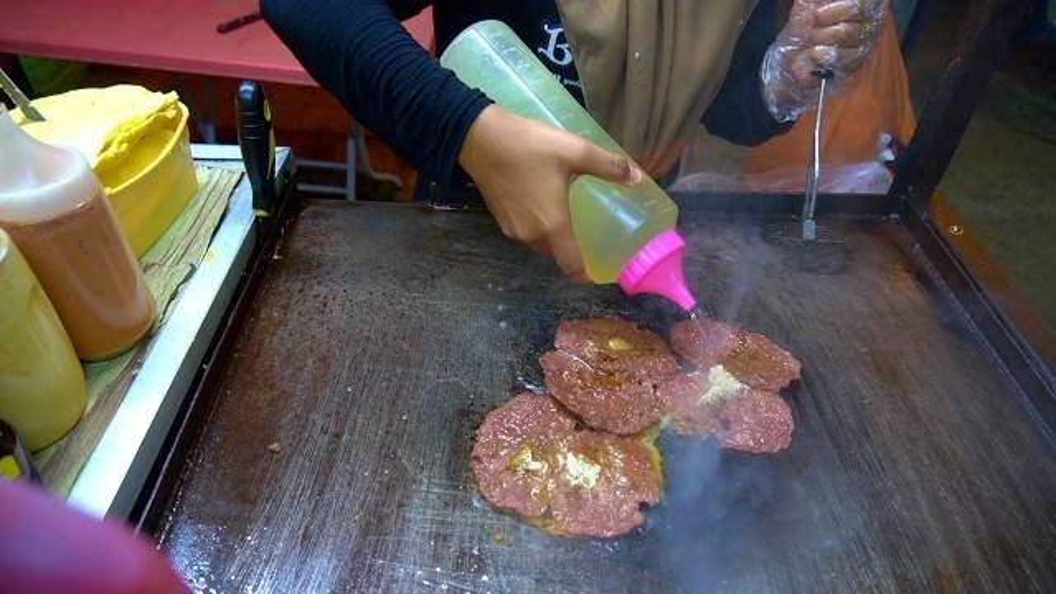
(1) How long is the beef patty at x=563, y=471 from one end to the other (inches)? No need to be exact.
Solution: 5 in
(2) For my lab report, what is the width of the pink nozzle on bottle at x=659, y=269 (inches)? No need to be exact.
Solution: 2 in
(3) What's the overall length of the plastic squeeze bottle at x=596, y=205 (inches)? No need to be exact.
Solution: 10 in
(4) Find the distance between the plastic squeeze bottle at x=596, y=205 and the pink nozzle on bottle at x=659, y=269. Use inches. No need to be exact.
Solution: 3 in
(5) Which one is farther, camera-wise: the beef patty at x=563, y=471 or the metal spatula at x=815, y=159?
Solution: the metal spatula
